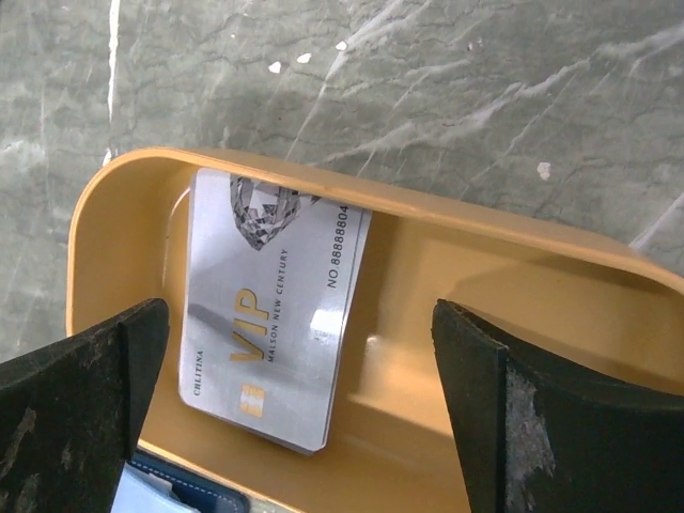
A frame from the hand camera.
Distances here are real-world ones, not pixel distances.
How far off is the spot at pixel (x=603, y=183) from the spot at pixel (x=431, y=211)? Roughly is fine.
0.06 m
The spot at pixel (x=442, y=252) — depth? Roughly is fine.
0.15 m
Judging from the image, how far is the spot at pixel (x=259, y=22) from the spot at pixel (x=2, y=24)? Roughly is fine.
0.12 m
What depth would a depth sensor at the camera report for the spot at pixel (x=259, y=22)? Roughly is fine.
0.16 m
